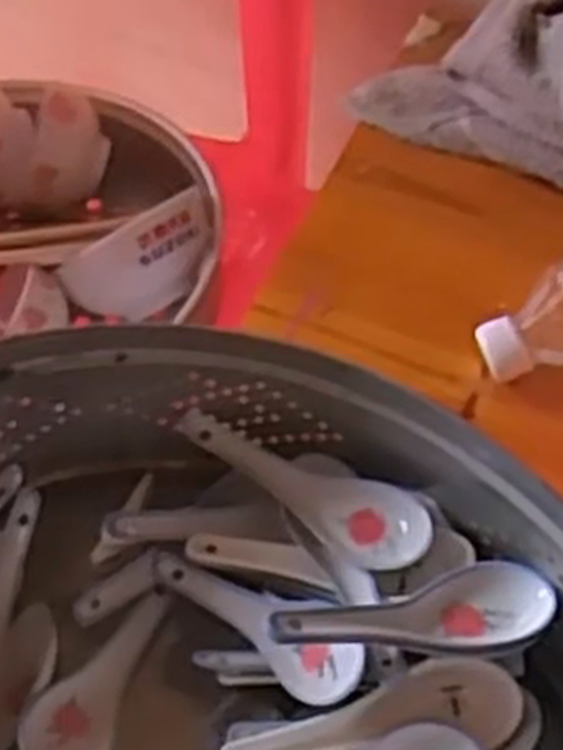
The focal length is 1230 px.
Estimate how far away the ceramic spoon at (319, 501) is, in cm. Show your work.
Edge pixels: (178, 429), (434, 530)
Physical span parallel to the image plane ≈ 12.5 cm
Span in pixels = √((434 - 178)² + (530 - 429)²) = 275 px
Distance = focal length × physical span / span in pixels = 1230 × 12.5 / 275 = 55.9 cm
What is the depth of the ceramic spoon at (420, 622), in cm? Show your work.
Edge pixels: (273, 613), (557, 612)
Physical span parallel to the image plane ≈ 11.4 cm
Span in pixels = √((557 - 273)² + (613 - 612)²) = 284 px
Distance = focal length × physical span / span in pixels = 1230 × 11.4 / 284 = 49.4 cm
